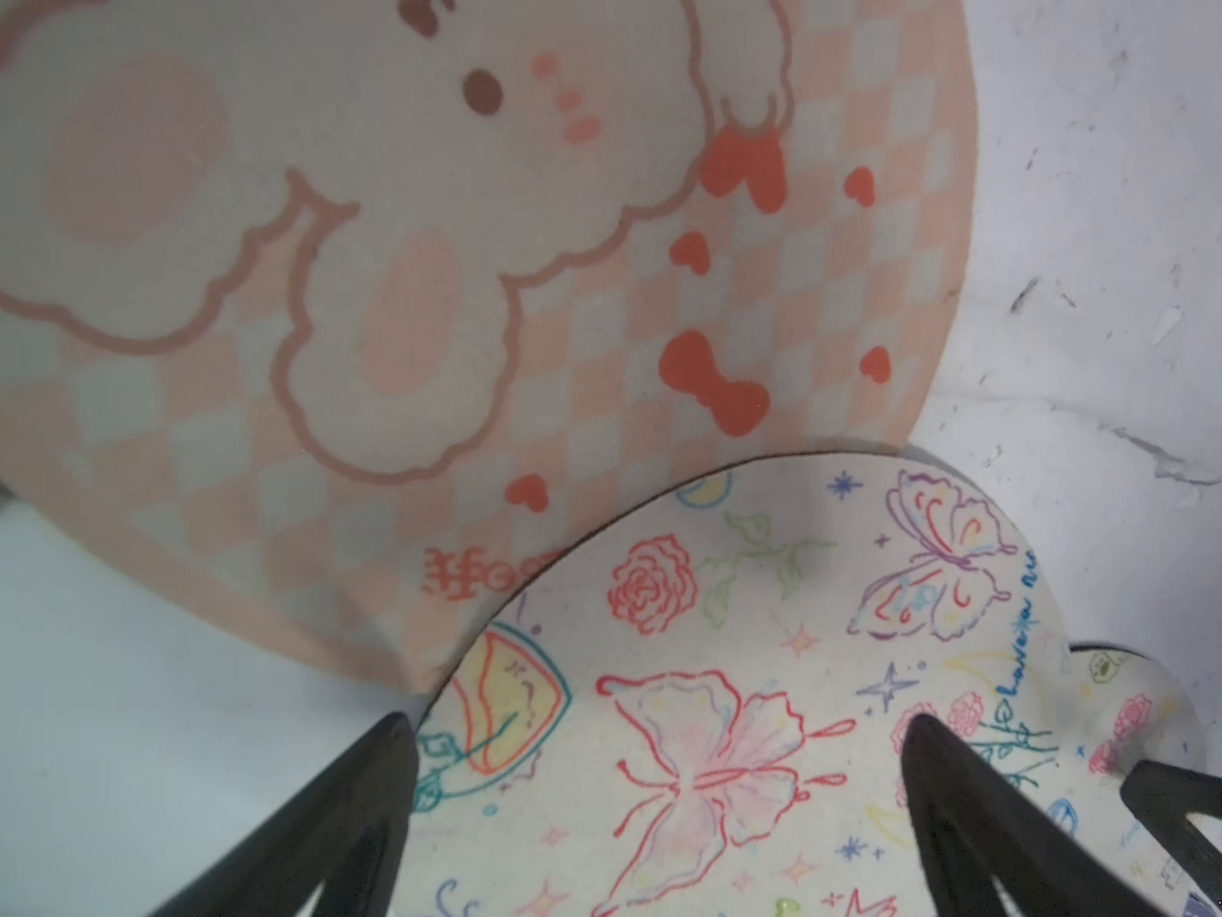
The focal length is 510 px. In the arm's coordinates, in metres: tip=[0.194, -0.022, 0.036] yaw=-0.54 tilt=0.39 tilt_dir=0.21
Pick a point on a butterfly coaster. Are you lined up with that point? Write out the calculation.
Butterfly coaster: at (700, 636)
Going straight down, the gripper lands at: (647, 683)
Gap right in the image ≈ 0.012 m
Gap up in the image ≈ 0.009 m
Image right, in the arm's axes = (cos(yaw), sin(yaw)) = (cos(-0.54), sin(-0.54)) = (0.858, -0.514)
Image up, in the arm's axes = (-sin(yaw), cos(yaw)) = (0.514, 0.858)
Move = gap right × image right + gap up × image up = 0.012 × (0.858, -0.514) + 0.009 × (0.514, 0.858) = (0.015, 0.002) m
Goal = tip + move = (0.194, -0.022) + (0.015, 0.002) = (0.209, -0.020) m
Distance to move = √(0.015² + 0.002²) = 0.015 m
Lined up (within 0.02 m)? 0.015 < 0.02, so yes
